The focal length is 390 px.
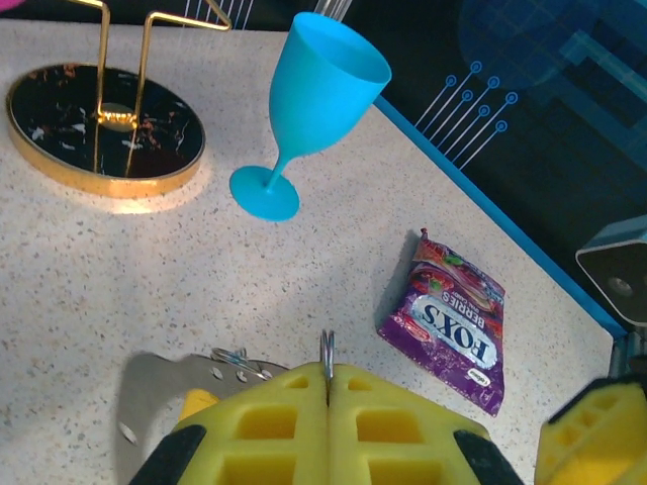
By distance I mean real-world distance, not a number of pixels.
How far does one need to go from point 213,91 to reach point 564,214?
0.54m

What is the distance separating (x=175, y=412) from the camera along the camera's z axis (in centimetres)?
24.5

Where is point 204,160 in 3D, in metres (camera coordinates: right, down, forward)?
(-0.119, -0.082, 0.393)

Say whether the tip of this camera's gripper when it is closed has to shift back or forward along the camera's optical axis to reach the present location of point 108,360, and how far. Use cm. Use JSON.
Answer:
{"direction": "forward", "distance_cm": 15.2}

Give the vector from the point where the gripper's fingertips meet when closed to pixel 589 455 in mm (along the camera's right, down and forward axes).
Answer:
(101, 47, 56)

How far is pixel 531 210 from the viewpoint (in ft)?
2.05

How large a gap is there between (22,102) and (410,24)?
0.56 metres

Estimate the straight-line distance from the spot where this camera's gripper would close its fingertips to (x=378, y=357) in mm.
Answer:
264

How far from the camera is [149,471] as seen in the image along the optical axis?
54mm

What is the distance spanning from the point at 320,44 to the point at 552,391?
42.1 centimetres

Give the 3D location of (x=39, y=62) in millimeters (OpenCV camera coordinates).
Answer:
(-269, -170, 369)

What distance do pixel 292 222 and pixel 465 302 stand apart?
0.19 m

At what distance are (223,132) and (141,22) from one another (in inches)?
8.13

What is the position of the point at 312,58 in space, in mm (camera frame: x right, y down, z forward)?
(-7, -124, 264)

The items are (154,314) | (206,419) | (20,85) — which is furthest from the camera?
(20,85)

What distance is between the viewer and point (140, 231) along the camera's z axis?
311 millimetres

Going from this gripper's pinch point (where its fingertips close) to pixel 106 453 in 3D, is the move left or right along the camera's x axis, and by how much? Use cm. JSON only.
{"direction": "left", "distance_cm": 12.2}

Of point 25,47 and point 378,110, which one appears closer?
point 25,47

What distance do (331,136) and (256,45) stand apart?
0.36m

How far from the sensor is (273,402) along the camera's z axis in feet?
0.24

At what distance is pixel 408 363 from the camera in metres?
0.35

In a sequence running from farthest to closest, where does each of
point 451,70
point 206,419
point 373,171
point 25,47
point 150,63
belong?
point 451,70 > point 373,171 > point 150,63 > point 25,47 > point 206,419

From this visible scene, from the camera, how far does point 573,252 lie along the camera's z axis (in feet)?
1.99

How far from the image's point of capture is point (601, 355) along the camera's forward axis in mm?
510

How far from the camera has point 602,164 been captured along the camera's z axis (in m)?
0.55

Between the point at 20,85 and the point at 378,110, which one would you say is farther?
the point at 378,110
